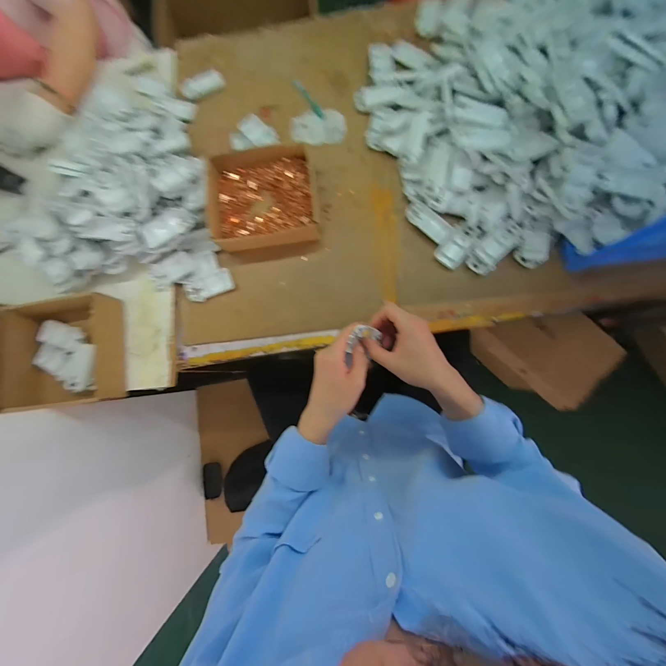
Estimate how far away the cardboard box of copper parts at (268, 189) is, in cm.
57.8
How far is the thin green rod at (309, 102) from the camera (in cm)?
63.8
